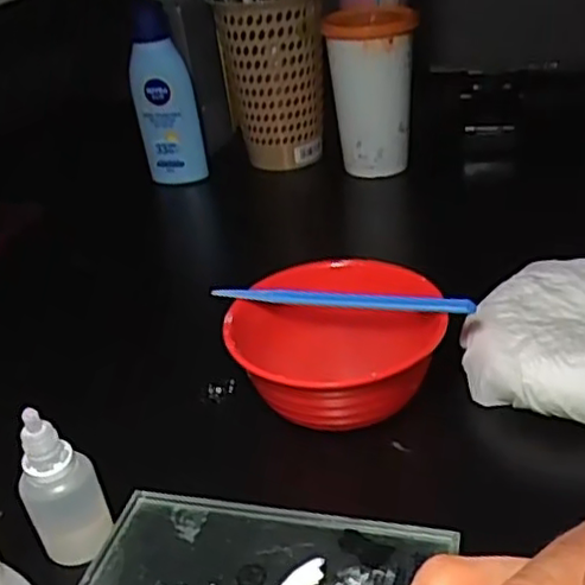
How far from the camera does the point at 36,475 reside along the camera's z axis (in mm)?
307

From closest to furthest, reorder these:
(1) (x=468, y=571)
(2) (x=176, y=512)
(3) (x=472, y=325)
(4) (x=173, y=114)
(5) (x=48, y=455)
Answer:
(1) (x=468, y=571)
(5) (x=48, y=455)
(2) (x=176, y=512)
(3) (x=472, y=325)
(4) (x=173, y=114)

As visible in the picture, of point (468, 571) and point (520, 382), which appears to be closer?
point (468, 571)

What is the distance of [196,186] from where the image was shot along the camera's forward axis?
68.9 cm

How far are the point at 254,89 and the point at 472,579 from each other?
550 mm

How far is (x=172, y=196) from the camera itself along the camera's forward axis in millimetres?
691

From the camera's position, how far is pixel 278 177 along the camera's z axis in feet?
2.262

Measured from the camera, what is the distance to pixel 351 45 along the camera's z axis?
0.593 metres

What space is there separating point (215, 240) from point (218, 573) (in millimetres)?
429

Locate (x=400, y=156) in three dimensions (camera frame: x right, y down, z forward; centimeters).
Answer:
(9.2, -11.6, 64.8)

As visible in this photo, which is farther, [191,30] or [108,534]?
[191,30]

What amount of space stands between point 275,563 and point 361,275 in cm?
17.1

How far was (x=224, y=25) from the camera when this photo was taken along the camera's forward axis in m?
0.633

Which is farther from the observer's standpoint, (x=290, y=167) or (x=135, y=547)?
(x=290, y=167)

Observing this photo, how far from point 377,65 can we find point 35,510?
429 millimetres

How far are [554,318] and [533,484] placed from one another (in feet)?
0.289

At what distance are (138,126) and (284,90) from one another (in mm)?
132

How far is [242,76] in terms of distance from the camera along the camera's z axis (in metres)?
0.646

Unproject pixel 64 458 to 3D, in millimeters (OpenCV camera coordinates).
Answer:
(-94, 69, 312)

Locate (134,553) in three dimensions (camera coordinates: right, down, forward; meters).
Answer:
(-0.068, 0.112, 0.322)

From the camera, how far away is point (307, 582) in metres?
0.292

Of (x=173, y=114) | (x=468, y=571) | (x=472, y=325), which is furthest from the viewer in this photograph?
(x=173, y=114)

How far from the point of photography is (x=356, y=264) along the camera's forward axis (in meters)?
0.420
